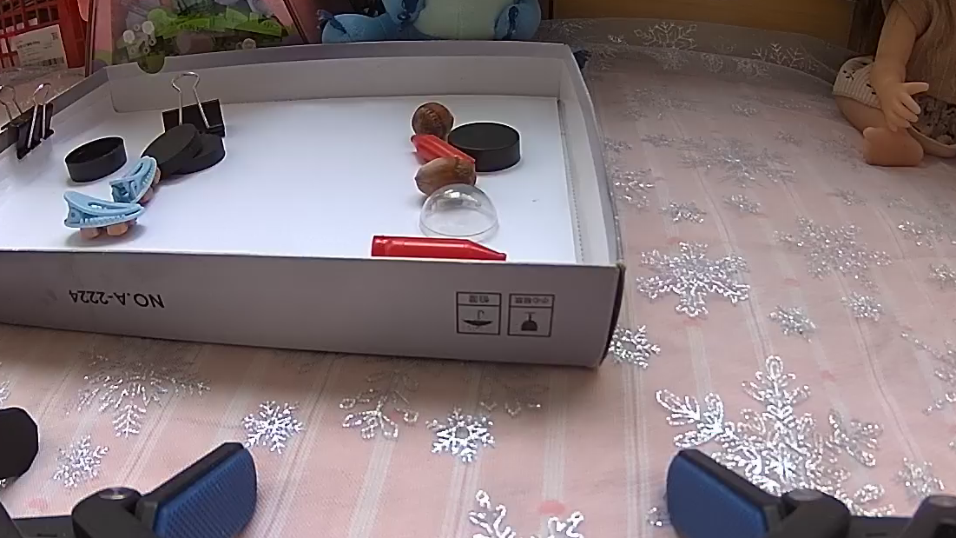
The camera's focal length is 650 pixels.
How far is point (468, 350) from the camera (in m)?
0.18
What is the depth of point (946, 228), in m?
0.26
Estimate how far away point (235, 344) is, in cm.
18.9
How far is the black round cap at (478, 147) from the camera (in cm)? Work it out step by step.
True size ~ 2.9 cm
Edges: (455, 147), (519, 147)
Apparent size = 519 - 455 = 64 px
Depth = focal length * true size / apparent size = 650 * 2.9 / 64 = 29.5 cm
